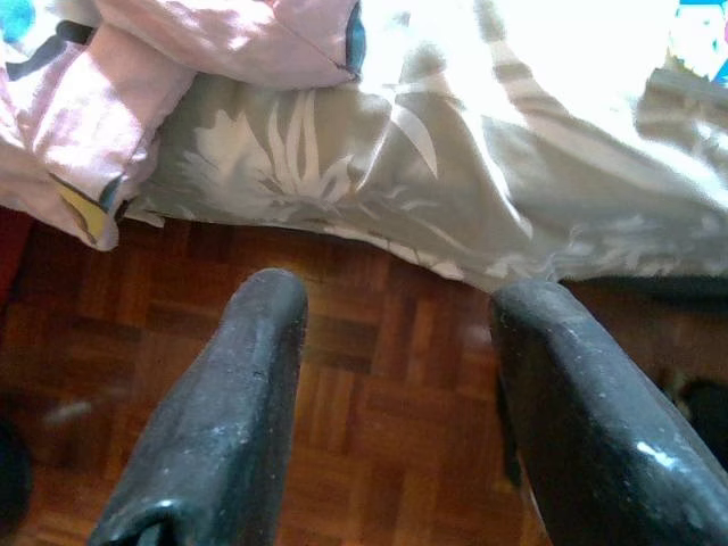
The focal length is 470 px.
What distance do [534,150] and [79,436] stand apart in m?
0.907

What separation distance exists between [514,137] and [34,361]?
932 millimetres

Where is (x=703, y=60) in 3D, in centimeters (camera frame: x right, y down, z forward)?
(17.5, -10.8, 23.1)

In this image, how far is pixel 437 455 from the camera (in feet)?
2.244

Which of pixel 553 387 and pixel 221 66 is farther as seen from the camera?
pixel 221 66

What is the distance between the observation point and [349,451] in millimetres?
698

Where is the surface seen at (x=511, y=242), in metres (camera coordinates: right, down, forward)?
(0.103, -0.020, 0.318)

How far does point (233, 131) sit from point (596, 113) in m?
0.208

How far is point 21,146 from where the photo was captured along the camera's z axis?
287mm

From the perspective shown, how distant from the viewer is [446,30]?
0.239 meters

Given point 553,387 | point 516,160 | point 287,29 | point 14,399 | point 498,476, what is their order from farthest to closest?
point 14,399
point 498,476
point 516,160
point 287,29
point 553,387

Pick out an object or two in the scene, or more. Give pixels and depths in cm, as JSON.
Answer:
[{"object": "parquet floor", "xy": [375, 455], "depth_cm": 69.3}]

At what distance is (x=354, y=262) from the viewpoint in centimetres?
69.9

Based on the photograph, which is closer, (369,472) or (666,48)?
(666,48)

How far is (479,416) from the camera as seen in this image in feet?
2.223

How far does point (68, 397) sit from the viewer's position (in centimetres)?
82.3

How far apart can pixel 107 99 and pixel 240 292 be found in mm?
214

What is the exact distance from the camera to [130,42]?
0.234 m
